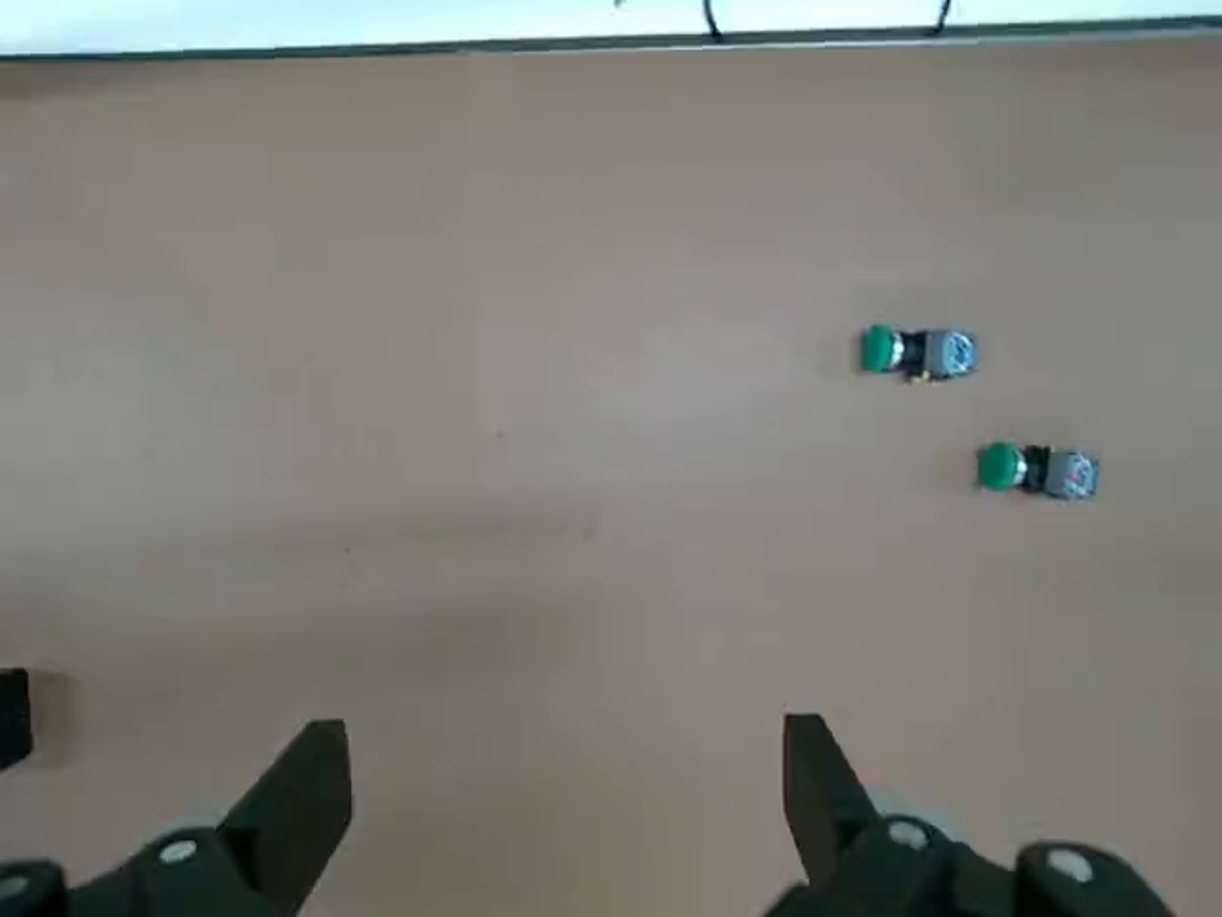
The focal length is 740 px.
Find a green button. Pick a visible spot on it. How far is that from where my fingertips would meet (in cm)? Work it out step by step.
Where the fingertips would meet: at (573, 720), depth: about 15.6 cm
Green button: at (1003, 467), depth: about 60.0 cm
Forward = object depth - fingertip depth = 60.0 - 15.6 = 44.4 cm
Right of the fingertips: about 32.6 cm
Down from the fingertips: about -5.0 cm
Total distance = sqrt(forward^2 + right^2 + down^2) = sqrt(44.4^2 + 32.6^2 + (-5.0)^2) = 55.3 cm
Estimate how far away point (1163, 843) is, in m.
0.615
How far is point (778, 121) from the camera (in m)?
0.591
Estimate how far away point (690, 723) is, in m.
0.596
